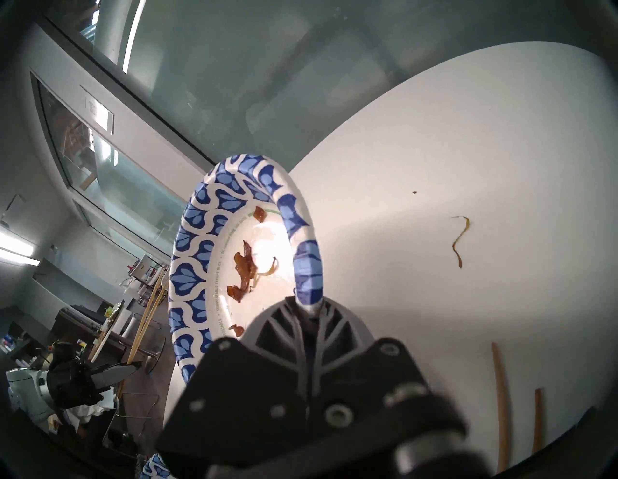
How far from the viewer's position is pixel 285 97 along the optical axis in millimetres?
764

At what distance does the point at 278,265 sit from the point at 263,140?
0.899 meters

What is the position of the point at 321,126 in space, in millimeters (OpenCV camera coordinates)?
(56, -379, 813)

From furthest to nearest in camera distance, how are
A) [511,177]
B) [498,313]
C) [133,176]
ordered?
[133,176] → [511,177] → [498,313]

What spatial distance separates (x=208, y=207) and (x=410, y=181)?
23.5 centimetres

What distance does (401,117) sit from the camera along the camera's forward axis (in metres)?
0.403

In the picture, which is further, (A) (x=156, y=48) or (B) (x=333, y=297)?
(A) (x=156, y=48)

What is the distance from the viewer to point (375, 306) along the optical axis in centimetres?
21.3

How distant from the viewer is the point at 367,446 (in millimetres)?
41

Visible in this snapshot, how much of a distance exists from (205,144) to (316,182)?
33.27 inches

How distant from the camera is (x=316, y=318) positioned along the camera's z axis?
0.105m

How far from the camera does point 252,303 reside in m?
0.188

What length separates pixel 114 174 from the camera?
1887 millimetres

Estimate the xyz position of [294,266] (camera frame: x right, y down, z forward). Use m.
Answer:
(-0.005, 0.015, 0.108)

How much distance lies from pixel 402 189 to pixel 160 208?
7.876 ft

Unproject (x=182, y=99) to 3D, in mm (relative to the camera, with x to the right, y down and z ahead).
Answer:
(-517, -563, 907)

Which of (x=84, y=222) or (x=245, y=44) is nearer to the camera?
(x=245, y=44)

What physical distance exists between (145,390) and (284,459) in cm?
371.7

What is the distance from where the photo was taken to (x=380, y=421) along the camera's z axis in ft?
0.154

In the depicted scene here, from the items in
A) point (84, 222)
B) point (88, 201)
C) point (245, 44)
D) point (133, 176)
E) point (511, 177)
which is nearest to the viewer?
point (511, 177)

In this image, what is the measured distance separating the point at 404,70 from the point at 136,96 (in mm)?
1157

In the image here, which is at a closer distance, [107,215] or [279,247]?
[279,247]

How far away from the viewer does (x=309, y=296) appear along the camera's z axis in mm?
103
